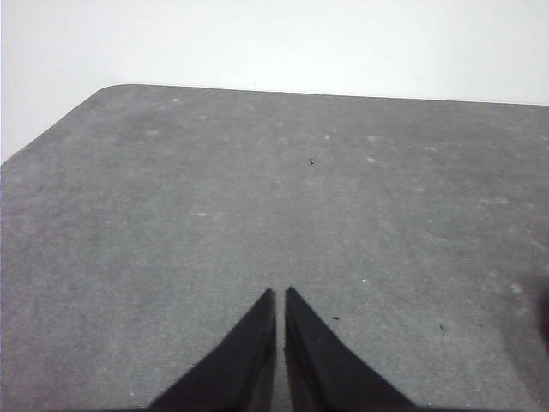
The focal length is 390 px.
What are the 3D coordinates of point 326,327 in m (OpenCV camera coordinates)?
(0.011, 0.030, 0.096)

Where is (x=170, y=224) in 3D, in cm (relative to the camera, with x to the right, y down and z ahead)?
(-9.9, 1.6, 35.0)

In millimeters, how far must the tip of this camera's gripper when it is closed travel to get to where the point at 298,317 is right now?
23

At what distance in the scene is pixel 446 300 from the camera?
0.291 m

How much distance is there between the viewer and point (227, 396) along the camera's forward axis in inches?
2.73

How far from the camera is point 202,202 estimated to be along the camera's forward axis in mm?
385

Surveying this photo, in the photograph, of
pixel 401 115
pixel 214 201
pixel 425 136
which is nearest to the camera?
pixel 214 201

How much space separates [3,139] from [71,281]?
60.9 centimetres

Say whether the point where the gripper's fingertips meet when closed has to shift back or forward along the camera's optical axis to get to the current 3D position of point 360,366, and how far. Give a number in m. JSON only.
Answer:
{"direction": "back", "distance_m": 0.045}

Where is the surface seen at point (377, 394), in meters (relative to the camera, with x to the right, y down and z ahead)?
(0.017, 0.033, 0.069)

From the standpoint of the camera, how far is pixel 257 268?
308mm

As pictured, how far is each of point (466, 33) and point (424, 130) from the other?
21.5 cm

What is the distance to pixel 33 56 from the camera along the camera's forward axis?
0.658 m

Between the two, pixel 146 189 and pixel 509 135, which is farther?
pixel 509 135

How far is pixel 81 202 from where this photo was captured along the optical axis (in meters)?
0.373

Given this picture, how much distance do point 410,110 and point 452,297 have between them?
445 millimetres

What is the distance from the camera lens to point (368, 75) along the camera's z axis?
692 mm

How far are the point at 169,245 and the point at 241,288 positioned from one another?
0.262 ft

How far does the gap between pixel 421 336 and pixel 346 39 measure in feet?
1.778

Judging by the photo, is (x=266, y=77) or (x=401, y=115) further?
(x=266, y=77)

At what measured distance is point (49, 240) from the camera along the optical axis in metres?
0.322

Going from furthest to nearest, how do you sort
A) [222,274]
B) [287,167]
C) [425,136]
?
[425,136] → [287,167] → [222,274]

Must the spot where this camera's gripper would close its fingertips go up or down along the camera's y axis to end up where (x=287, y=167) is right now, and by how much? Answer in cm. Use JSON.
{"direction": "up", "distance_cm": 7.5}

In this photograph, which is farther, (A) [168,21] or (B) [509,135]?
(A) [168,21]

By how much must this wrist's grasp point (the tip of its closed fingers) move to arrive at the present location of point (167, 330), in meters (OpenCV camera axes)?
(-0.074, 0.051, 0.130)

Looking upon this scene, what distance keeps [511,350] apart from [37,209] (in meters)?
0.399

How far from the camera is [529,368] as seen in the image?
0.803 feet
